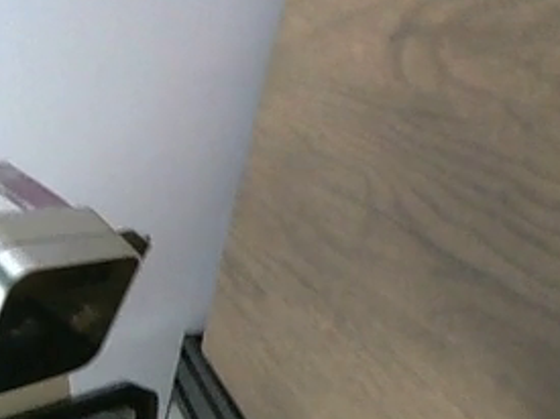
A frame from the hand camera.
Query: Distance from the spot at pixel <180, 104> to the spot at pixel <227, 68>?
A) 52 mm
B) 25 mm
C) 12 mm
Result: A
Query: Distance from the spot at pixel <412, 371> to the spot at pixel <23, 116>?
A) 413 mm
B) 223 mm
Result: A
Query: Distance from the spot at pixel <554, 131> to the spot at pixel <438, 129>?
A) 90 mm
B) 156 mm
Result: A
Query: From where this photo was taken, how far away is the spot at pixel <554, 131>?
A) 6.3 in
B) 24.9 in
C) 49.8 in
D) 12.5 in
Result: D
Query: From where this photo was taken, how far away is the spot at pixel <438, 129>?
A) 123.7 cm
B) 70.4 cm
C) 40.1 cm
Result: C
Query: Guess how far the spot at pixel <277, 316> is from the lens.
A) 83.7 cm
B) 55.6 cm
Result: B
